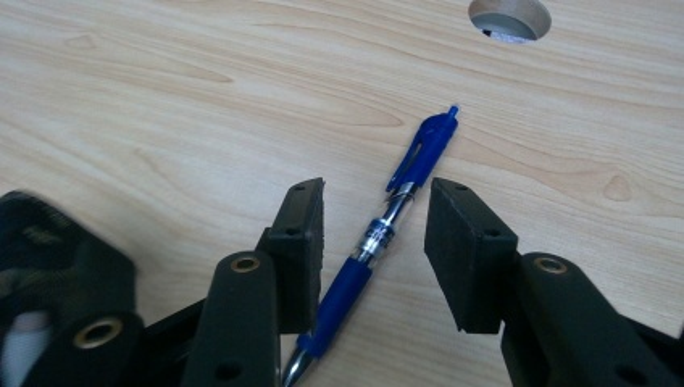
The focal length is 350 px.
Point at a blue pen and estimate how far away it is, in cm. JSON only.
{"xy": [437, 126], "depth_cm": 16.9}
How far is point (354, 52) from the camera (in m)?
0.20
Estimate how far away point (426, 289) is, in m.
0.14
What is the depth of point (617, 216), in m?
0.16
